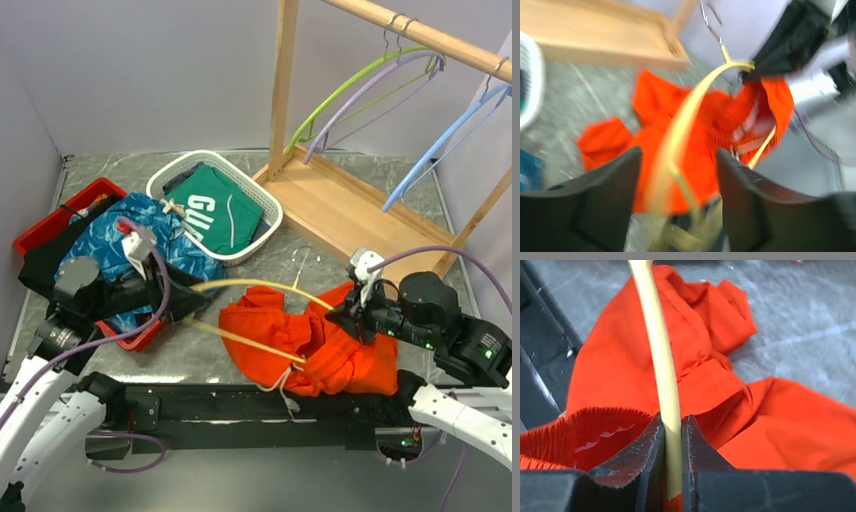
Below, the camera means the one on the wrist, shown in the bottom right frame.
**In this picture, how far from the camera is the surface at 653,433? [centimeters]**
11.0cm.

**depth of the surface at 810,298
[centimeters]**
41.9cm.

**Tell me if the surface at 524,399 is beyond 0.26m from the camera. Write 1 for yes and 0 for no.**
1

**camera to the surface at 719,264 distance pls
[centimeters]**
44.4cm.

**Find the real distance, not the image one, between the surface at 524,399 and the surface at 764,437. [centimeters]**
34.8cm.

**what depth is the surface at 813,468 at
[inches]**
13.6in.

